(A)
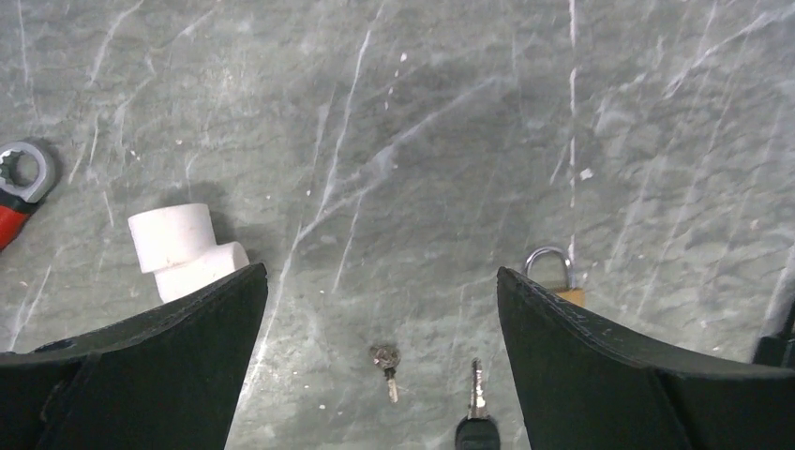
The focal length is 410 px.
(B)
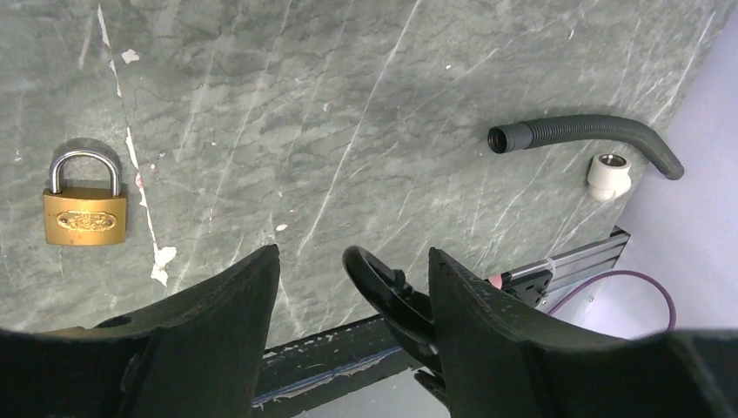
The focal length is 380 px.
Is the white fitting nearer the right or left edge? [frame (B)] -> right
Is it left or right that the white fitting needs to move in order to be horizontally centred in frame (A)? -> right
